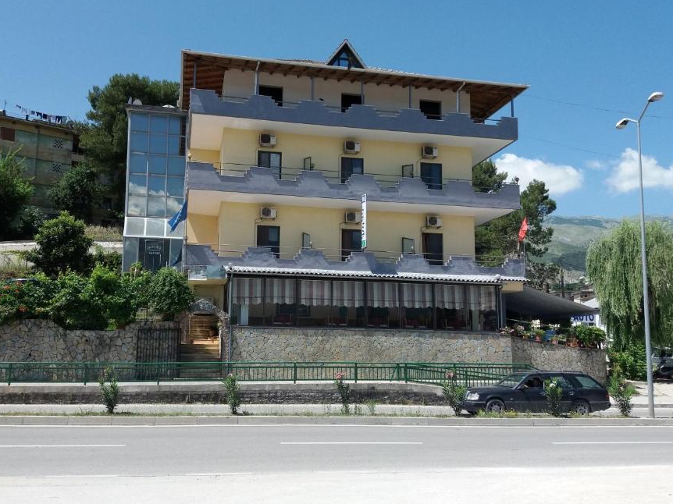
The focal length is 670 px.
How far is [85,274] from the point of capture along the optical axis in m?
34.6

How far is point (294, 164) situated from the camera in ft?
106

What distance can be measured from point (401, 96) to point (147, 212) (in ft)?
53.6

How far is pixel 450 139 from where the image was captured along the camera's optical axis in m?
33.4

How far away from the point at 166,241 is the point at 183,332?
9261mm

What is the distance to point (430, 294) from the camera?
30.3m

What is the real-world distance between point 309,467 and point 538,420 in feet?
33.3

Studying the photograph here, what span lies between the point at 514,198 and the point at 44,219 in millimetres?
36321

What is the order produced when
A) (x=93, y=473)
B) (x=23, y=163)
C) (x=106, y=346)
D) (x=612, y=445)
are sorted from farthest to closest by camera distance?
(x=23, y=163)
(x=106, y=346)
(x=612, y=445)
(x=93, y=473)

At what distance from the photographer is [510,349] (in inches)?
1204

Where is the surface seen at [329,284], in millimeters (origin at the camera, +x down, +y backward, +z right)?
(1420, -29224, -293)

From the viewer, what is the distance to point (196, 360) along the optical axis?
27.2m

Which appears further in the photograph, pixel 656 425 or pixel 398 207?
pixel 398 207

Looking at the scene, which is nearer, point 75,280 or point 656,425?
point 656,425

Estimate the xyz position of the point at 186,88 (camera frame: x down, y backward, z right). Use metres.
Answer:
(-8.64, -35.14, -7.90)

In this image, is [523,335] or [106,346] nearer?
[106,346]

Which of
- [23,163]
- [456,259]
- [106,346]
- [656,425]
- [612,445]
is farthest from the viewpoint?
[23,163]

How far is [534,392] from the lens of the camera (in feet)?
67.6

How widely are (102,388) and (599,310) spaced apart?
29.8 metres

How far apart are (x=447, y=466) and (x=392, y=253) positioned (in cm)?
2202

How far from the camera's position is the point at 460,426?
711 inches

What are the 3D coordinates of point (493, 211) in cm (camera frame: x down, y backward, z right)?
(-204, -3347, 782)

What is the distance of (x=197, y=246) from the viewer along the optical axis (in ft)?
92.1
